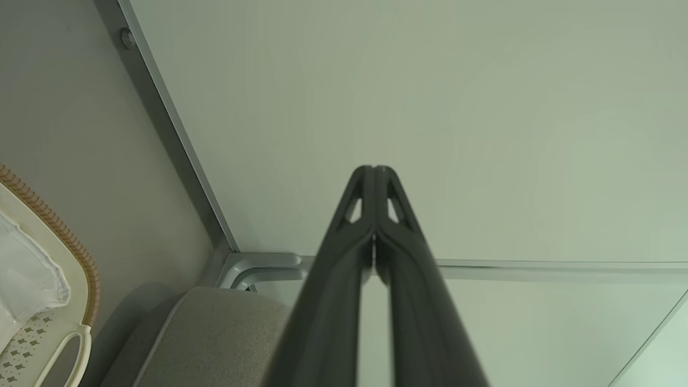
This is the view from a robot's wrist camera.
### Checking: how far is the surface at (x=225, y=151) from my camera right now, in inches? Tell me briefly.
The depth of the surface at (x=225, y=151) is 28.2 in.

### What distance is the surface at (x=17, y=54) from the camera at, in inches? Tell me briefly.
From where the picture was taken, the surface at (x=17, y=54) is about 18.0 in away.

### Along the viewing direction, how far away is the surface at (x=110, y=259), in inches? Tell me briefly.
In this image, the depth of the surface at (x=110, y=259) is roughly 25.0 in.

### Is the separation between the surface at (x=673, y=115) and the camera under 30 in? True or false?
true

